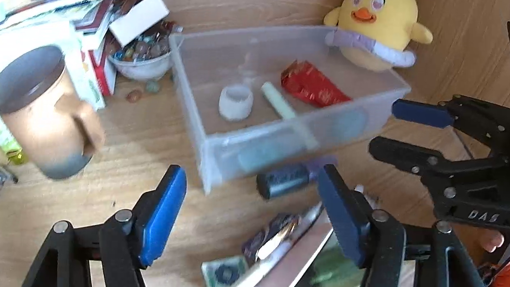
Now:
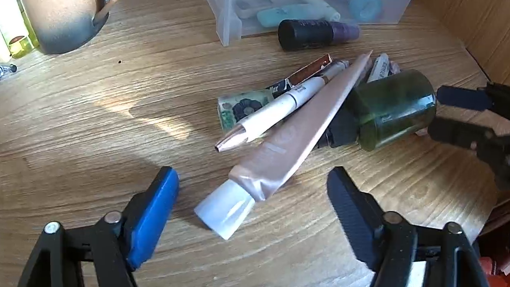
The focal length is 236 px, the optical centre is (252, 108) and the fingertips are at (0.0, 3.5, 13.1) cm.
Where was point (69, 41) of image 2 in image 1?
[64, 173]
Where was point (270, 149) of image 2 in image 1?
out of view
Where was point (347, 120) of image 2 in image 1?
[304, 283]
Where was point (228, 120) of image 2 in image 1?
[211, 282]
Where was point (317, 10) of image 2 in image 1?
[297, 141]
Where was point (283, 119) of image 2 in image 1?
out of view
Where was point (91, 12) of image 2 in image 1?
[79, 149]
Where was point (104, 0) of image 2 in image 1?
[90, 137]
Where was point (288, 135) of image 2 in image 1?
out of view
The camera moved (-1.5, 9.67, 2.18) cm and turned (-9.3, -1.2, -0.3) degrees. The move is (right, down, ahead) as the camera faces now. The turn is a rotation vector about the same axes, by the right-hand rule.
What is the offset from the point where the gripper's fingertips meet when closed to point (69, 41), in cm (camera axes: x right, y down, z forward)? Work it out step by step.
In image 1: (64, 173)
Lens distortion: too large to triangulate
Depth: about 16.3 cm
Right of the camera: about -17.0 cm
Down from the camera: about -6.2 cm
Offset = (right, down, depth) - fingertips = (-17.0, -6.2, 16.3) - (0.0, 3.5, 13.1) = (-17.0, -9.7, 3.2) cm
Between the fingers? no
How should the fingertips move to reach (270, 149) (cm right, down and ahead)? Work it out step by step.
In image 1: out of view, so can't triangulate
Depth: about 11.2 cm
Right of the camera = (x - centre x) * depth / focal length = (270 - 252) * 11.2 / 236 = 0.9 cm
Down from the camera = (y - centre y) * depth / focal length = (149 - 108) * 11.2 / 236 = 1.9 cm
Offset = (right, down, depth) - fingertips = (0.9, 1.9, 11.2) - (0.0, 3.5, 13.1) = (0.9, -1.6, -1.9) cm
Between the fingers? no
